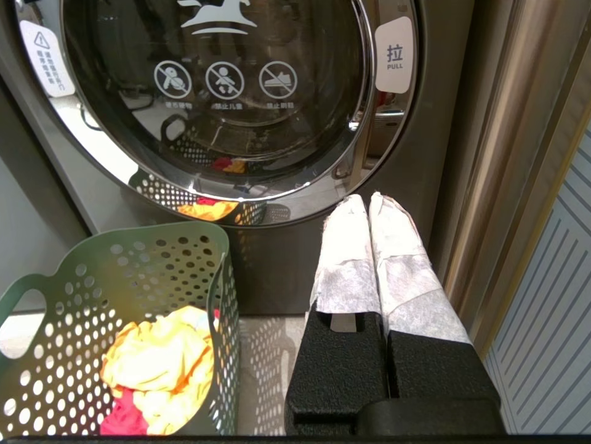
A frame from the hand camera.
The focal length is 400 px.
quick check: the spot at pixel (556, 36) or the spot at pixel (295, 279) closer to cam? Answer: spot at pixel (556, 36)
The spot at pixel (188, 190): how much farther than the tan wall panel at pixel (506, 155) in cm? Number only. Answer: 11.1
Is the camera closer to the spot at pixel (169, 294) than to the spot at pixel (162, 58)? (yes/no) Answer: No.
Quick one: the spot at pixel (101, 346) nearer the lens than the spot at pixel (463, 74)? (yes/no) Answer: No.
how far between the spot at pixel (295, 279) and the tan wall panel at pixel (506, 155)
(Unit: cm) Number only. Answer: 45.0
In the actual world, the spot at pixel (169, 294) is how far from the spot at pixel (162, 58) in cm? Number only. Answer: 43.8
